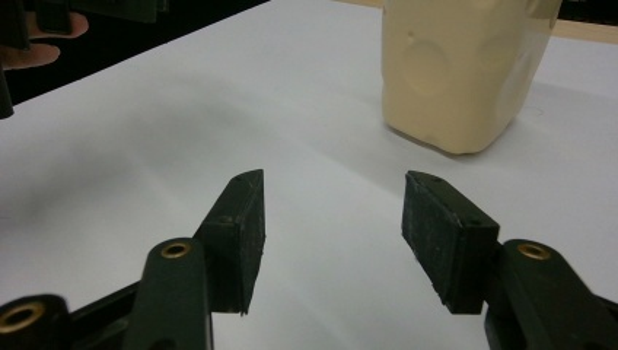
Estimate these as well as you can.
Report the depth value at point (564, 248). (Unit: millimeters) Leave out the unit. 162
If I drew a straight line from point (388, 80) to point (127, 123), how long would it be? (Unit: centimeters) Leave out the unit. 25.9
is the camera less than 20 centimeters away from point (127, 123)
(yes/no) No.
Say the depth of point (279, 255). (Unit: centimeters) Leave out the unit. 18.5
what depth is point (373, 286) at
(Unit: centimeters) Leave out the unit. 16.4
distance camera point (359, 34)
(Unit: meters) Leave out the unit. 0.393
